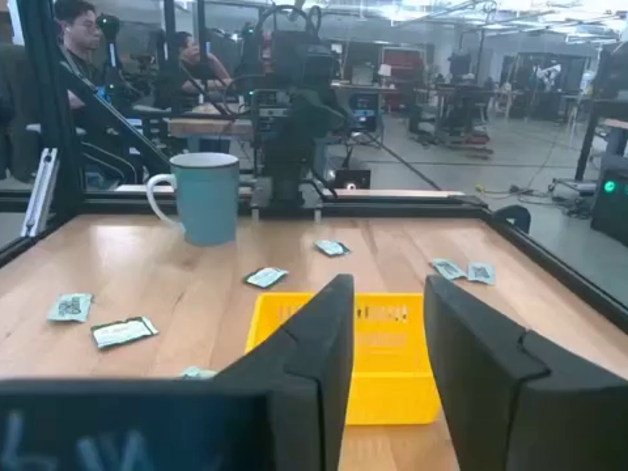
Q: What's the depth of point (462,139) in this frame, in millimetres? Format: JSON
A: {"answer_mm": 4745}
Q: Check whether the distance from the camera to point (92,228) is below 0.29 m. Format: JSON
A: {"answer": false}
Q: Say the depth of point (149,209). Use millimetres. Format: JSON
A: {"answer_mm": 752}
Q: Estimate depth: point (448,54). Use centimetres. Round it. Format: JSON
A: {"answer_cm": 455}
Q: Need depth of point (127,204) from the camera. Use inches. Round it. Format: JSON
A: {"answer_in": 30}
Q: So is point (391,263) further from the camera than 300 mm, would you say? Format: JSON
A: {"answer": true}
